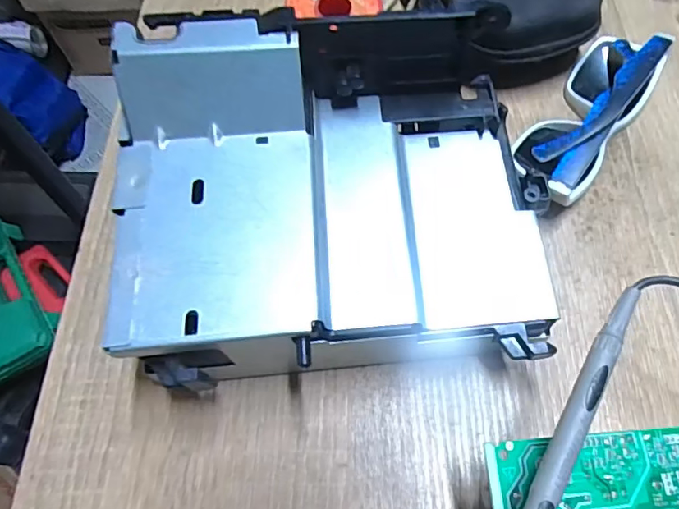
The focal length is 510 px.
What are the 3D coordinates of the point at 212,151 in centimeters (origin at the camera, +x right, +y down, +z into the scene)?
(-5.4, -4.5, 23.5)

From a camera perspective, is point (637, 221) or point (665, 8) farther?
point (665, 8)

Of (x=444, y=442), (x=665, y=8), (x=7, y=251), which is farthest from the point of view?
(x=7, y=251)

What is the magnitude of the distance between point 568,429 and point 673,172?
206mm

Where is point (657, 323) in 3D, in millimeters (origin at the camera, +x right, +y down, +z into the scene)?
(166, 36, 246)

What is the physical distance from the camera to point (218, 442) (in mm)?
239

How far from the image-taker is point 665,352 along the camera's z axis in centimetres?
23.9

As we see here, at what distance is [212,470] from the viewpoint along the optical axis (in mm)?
233

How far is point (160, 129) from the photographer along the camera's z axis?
0.777 feet

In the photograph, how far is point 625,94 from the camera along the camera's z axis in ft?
0.869

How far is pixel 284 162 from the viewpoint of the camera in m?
0.230

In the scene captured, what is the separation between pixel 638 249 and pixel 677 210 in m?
0.039

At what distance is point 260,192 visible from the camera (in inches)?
8.84

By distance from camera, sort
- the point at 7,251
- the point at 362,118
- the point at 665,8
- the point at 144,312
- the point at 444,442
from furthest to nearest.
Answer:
the point at 7,251
the point at 665,8
the point at 362,118
the point at 444,442
the point at 144,312

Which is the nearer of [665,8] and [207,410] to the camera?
[207,410]

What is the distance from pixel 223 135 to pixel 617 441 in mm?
212

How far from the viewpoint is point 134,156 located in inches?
9.23

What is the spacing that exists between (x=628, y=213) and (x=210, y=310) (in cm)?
23.3

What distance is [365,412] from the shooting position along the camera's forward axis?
240 millimetres

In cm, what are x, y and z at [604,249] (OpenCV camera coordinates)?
(14.8, -0.3, 26.8)

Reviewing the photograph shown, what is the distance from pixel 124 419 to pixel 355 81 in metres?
0.190

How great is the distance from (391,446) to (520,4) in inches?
10.01

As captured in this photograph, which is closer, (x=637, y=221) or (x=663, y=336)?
(x=663, y=336)
